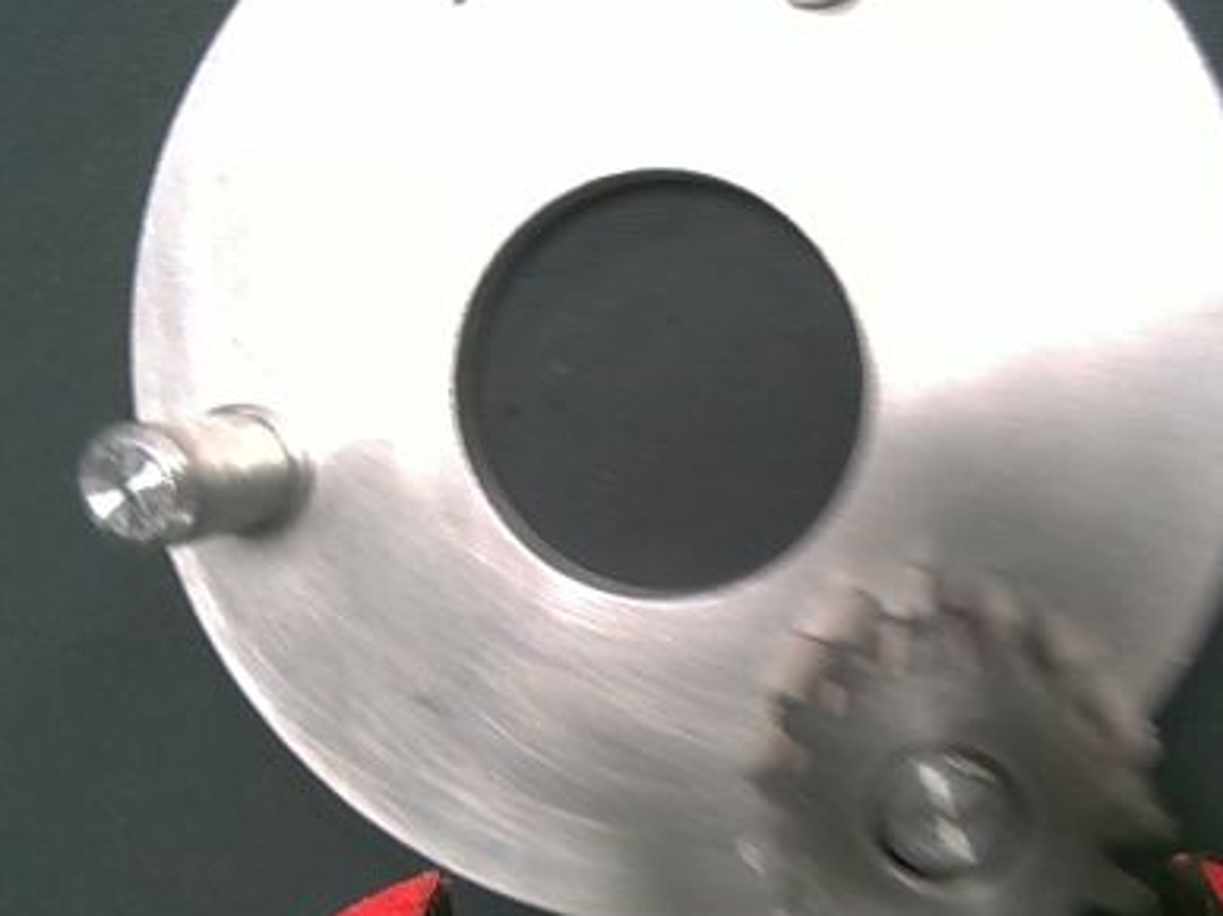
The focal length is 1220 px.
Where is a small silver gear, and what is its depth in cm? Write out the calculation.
Position in the image: (955, 772)
Edges: (772, 750), (1118, 836)
Size in the image = √((1118 − 772)² + (836 − 750)²) = 357 px
Physical size ≈ 3.4 cm
Depth = focal length × physical size / size in the image = 1220 × 3.4 / 357 = 11.6 cm
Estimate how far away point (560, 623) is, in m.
0.148
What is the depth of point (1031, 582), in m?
0.136
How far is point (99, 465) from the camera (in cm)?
12.6
